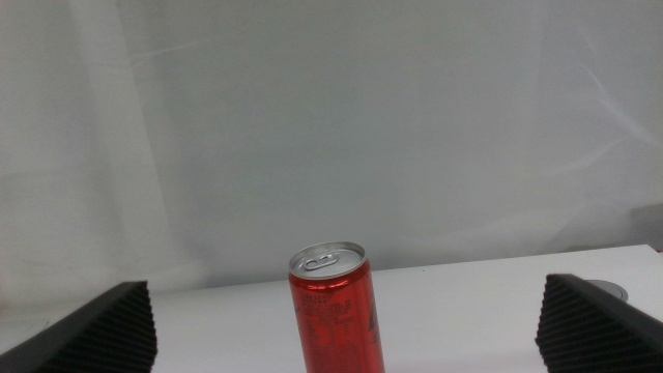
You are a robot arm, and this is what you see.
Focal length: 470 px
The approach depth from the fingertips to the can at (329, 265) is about 6.6 inches.
